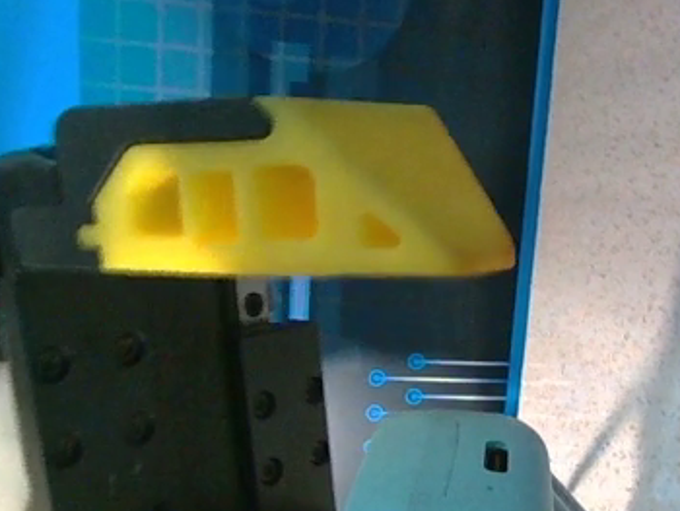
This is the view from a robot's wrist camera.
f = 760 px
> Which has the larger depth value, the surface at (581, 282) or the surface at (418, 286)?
The surface at (418, 286)
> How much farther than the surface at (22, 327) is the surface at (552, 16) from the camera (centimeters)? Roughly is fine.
56 centimeters
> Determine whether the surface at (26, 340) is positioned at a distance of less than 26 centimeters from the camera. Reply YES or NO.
YES
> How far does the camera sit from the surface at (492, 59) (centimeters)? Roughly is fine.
74 centimeters
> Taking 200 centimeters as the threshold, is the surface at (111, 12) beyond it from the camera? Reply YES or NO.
NO
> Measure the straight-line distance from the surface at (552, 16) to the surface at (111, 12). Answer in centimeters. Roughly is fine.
39 centimeters
